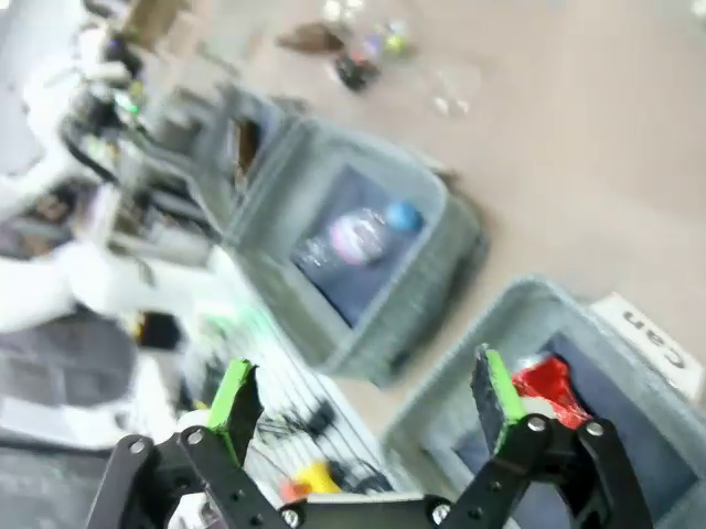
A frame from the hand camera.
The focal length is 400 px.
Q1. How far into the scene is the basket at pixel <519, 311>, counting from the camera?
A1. ~0.335 meters

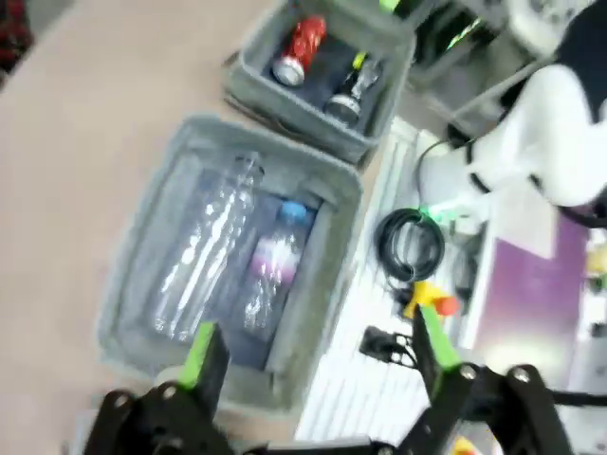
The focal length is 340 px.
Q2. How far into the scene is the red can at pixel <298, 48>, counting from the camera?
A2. ~0.461 meters

